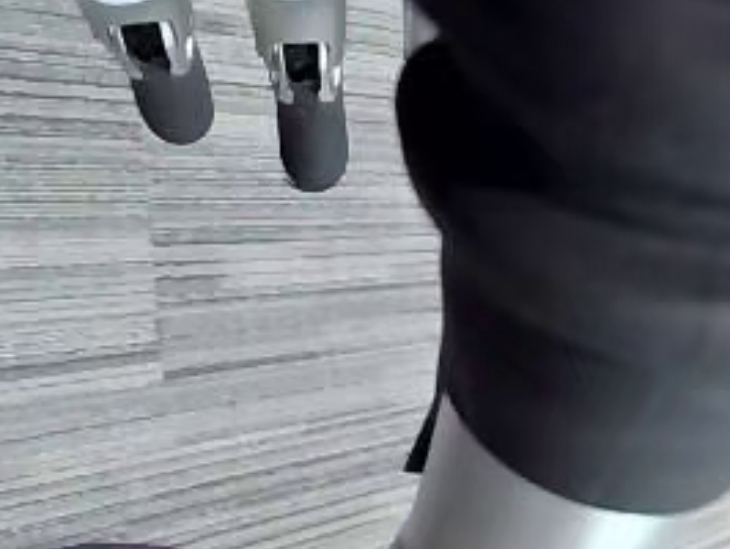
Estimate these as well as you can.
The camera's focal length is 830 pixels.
Find the distance between pixel (100, 347) and the camera. [centimetres] Return JSON.
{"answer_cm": 64.1}

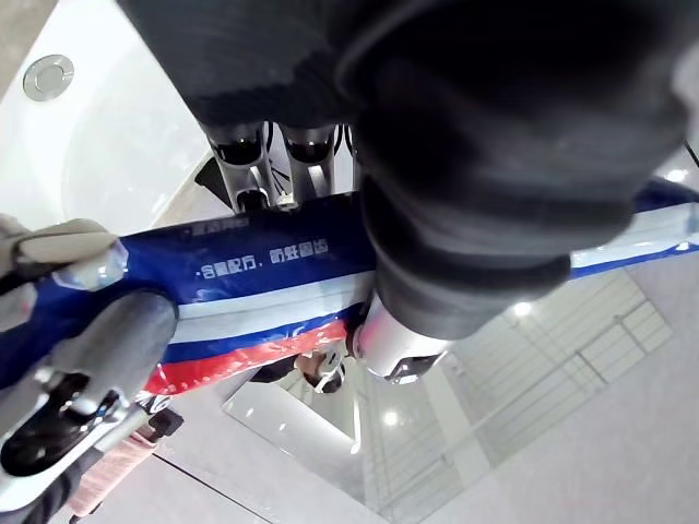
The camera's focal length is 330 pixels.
Find the distance between pixel (105, 268) and the camera. [centimetres] Return JSON.
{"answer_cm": 8.7}

